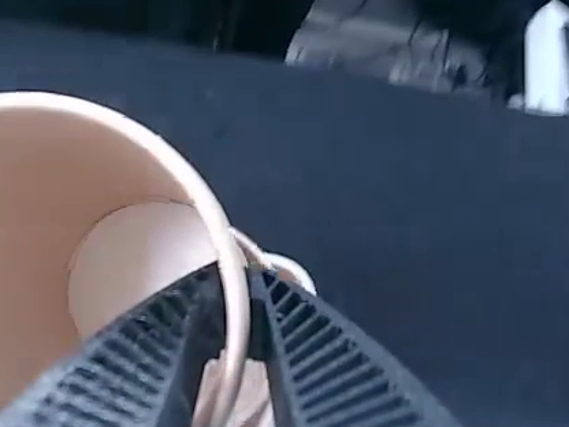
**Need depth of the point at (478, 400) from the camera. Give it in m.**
Estimated at 0.349 m.

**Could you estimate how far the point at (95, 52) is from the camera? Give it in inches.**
About 17.5 in from the camera.

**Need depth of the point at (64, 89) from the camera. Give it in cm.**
It's about 43.1 cm away.

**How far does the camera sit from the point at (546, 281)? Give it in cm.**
37.7 cm.

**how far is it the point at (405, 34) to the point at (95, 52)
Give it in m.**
Approximately 0.901 m.

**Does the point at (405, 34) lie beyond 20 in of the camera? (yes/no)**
yes

